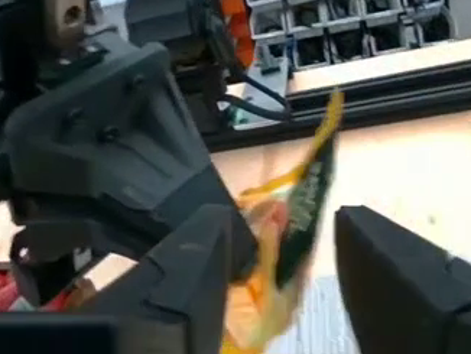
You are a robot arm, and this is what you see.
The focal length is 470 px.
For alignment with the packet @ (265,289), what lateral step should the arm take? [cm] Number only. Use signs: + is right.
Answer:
-0.3
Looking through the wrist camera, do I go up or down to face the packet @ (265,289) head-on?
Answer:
down
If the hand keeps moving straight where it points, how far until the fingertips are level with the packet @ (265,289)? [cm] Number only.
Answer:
0.9
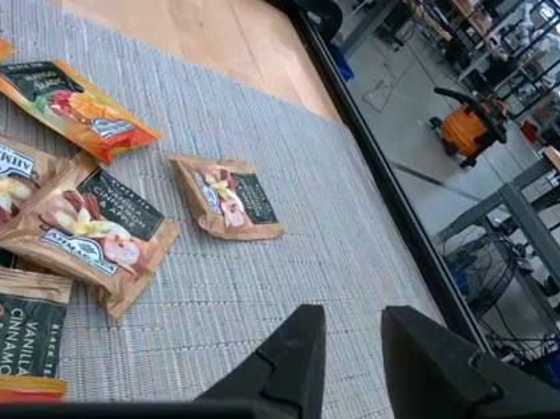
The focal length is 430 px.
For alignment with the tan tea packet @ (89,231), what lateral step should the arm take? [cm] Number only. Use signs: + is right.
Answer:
-11.6
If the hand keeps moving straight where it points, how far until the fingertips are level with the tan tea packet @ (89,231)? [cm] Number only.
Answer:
9.6
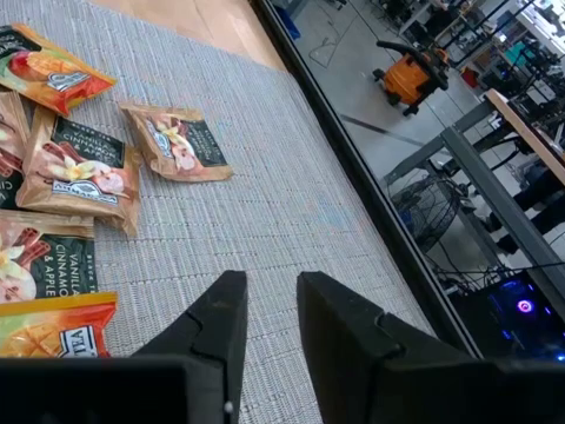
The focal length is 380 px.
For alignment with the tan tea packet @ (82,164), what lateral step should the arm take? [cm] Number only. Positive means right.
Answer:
-9.6
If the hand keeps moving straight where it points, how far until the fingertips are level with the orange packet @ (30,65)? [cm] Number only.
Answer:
15.0
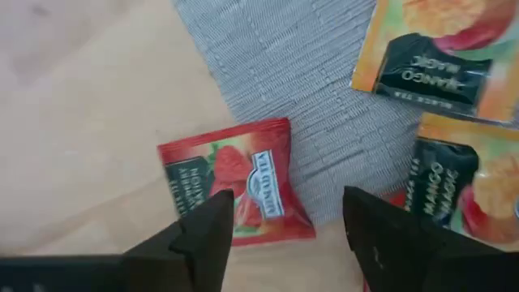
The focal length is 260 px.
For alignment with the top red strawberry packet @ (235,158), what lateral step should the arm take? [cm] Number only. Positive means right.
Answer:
-2.4
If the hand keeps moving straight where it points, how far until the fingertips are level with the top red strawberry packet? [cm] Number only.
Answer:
3.6
